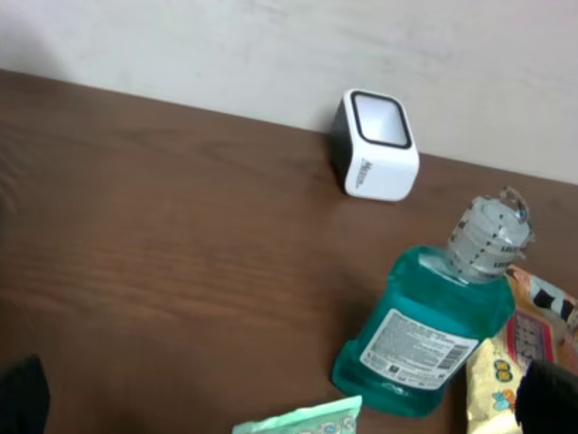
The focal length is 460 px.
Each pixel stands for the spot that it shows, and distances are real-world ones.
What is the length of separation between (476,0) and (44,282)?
22.06 inches

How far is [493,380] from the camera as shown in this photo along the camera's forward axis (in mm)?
324

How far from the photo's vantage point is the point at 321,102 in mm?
620

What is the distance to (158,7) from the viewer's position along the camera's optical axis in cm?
52.4

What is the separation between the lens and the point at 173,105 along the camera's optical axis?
589mm

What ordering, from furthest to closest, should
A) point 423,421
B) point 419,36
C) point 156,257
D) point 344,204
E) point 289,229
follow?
point 419,36 > point 344,204 > point 289,229 > point 156,257 > point 423,421

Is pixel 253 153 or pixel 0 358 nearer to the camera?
pixel 0 358

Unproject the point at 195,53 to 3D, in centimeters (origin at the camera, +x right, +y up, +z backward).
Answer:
(-11.3, 19.9, -56.0)

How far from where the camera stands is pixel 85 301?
1.090 feet

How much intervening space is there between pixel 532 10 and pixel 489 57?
0.070m

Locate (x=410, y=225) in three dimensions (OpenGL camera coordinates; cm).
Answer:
(14.0, -1.0, -52.8)

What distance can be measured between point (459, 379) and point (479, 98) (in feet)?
1.394

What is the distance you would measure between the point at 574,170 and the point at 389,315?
63.3 cm

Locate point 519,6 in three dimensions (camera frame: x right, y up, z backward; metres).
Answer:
(0.288, 0.263, -0.569)

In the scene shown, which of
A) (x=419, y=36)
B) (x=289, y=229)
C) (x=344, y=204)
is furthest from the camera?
(x=419, y=36)

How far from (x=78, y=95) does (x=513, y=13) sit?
54.4cm

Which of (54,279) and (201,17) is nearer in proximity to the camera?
(54,279)

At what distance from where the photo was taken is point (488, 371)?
0.331 metres

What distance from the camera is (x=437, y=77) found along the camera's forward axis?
24.25 inches

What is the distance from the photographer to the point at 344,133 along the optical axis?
551 mm

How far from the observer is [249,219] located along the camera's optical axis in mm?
456

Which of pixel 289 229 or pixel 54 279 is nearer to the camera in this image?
pixel 54 279

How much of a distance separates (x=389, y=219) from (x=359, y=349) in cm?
24.3
